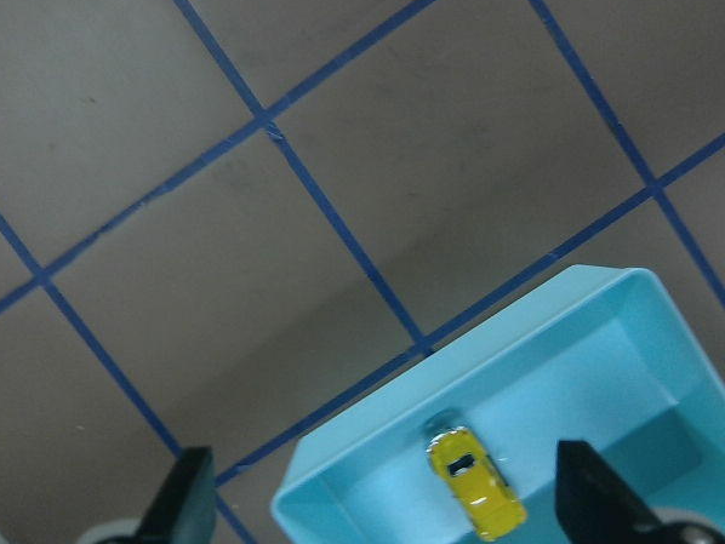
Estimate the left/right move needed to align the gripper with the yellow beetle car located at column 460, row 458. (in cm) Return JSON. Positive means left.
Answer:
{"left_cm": -8.8}
